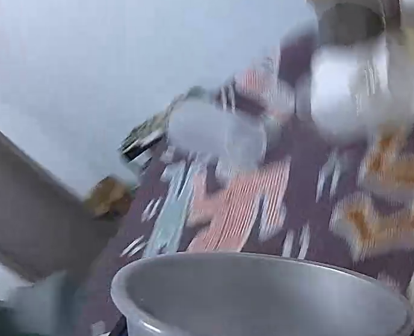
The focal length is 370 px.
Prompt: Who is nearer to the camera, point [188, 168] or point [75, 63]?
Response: point [188, 168]

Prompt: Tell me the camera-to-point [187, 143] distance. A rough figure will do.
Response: roughly 51 cm

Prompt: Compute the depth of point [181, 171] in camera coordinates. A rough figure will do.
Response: roughly 57 cm

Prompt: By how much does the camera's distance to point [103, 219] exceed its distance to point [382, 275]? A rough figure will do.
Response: roughly 277 cm

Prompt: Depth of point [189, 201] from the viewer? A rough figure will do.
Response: roughly 49 cm

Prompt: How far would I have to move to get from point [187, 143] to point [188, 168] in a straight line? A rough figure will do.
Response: roughly 7 cm

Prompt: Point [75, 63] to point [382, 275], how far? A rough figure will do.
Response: roughly 228 cm

